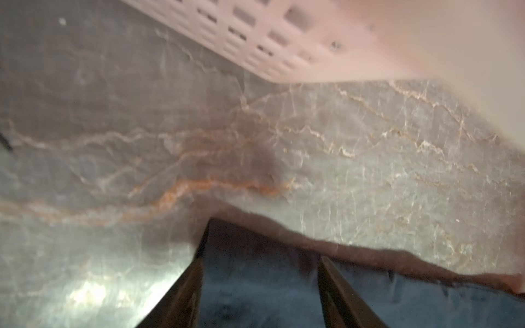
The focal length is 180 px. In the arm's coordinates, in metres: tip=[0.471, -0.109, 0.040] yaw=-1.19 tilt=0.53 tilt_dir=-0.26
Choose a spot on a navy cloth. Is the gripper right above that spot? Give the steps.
Navy cloth: pixel (261, 258)
Spot straight below the gripper: (245, 244)
Gap right in the image ≈ 0.011 m
Gap up in the image ≈ -0.011 m
Image right, in the arm's axes = (cos(yaw), sin(yaw)) = (cos(-1.19), sin(-1.19)) = (0.372, -0.928)
Image up, in the arm's axes = (-sin(yaw), cos(yaw)) = (0.928, 0.372)
Move = gap right × image right + gap up × image up = 0.011 × (0.372, -0.928) + (-0.011) × (0.928, 0.372) = (-0.006, -0.014) m
Goal = tip + move = (0.471, -0.109) + (-0.006, -0.014) = (0.465, -0.123) m
Distance to move = √((-0.006)² + (-0.014)²) = 0.015 m
Lined up (within 0.02 m)? 0.015 < 0.02, so yes
